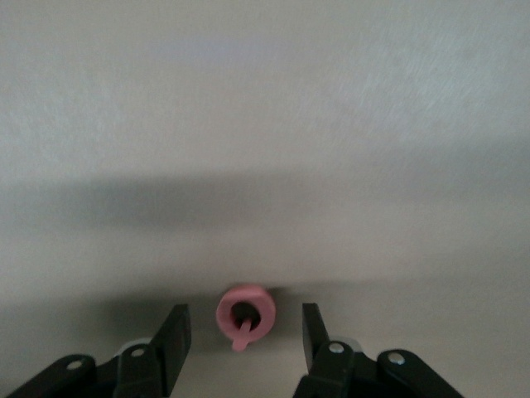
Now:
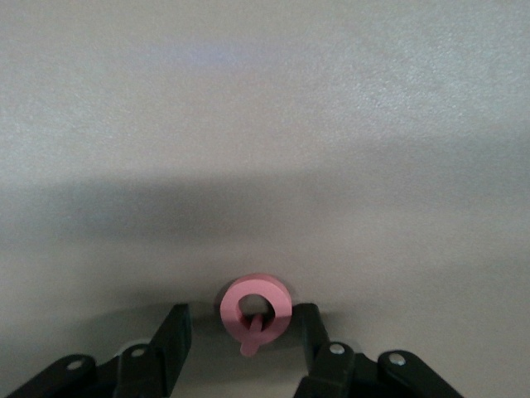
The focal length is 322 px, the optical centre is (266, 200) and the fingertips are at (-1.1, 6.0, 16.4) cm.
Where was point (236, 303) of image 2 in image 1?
[230, 304]
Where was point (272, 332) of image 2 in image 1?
[259, 332]
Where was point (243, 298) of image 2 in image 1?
[237, 300]
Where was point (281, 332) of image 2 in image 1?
[268, 331]
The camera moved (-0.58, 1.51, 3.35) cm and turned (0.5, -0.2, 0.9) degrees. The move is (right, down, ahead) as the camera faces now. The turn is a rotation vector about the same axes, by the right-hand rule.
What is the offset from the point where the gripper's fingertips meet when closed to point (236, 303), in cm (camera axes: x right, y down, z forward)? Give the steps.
Same point in image 1: (230, 304)
Lens distortion: small
Without the rotation = (230, 304) rotated by (-0.5, 0.2, -0.9) degrees = (233, 308)
Parallax in y = 308 - 303 = 5 px, too small to triangulate
Depth ~ 14.4 cm
Right of the camera = (x - centre x) * depth / focal length = (236 - 266) * 14.4 / 322 = -1.3 cm
Down from the camera = (y - centre y) * depth / focal length = (303 - 200) * 14.4 / 322 = 4.6 cm
Offset = (right, down, depth) - fingertips = (-1.3, 4.6, 14.4) - (-1.1, 6.0, 16.4) = (-0.2, -1.4, -2.0) cm
Between the fingers? maybe
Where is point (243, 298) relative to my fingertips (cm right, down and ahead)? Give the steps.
Same point in image 1: (237, 300)
Lens distortion: small
Without the rotation = (237, 300) rotated by (-0.5, 0.2, -0.9) degrees = (240, 303)
Parallax in y = 303 - 298 = 5 px, too small to triangulate
Depth ~ 15.2 cm
Right of the camera = (x - centre x) * depth / focal length = (243 - 266) * 15.2 / 322 = -1.1 cm
Down from the camera = (y - centre y) * depth / focal length = (298 - 200) * 15.2 / 322 = 4.6 cm
Offset = (right, down, depth) - fingertips = (-1.1, 4.6, 15.2) - (-1.1, 6.0, 16.4) = (0.0, -1.4, -1.2) cm
Between the fingers? maybe
